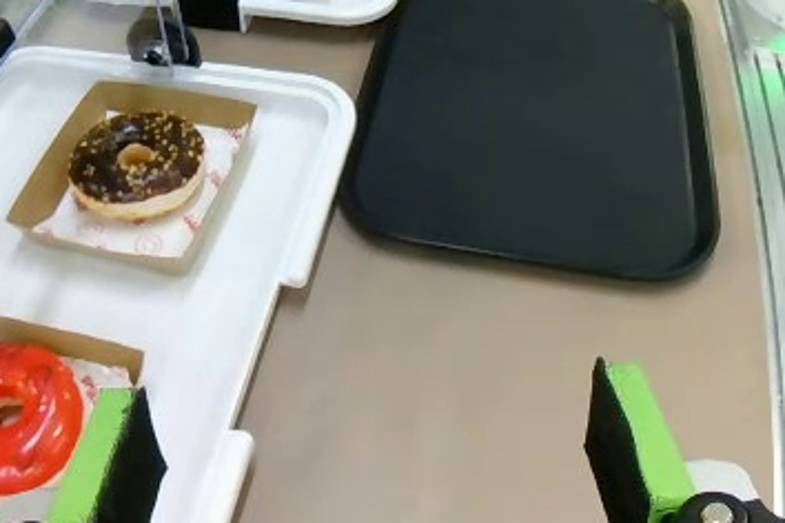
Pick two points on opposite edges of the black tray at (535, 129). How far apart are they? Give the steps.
Actual size ≈ 26.7 cm
Edge pixels: (365, 82), (708, 141)
Apparent size = √((708 - 365)² + (141 - 82)²) = 348 px
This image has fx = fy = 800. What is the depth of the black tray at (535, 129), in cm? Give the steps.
Depth = focal length × actual size / apparent size = 800 × 26.7 / 348 = 61.4 cm
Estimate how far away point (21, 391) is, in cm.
41.0
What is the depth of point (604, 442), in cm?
13.1
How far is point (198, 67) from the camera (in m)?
0.60
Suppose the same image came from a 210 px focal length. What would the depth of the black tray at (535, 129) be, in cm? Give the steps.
Depth = focal length × actual size / apparent size = 210 × 26.7 / 348 = 16.1 cm
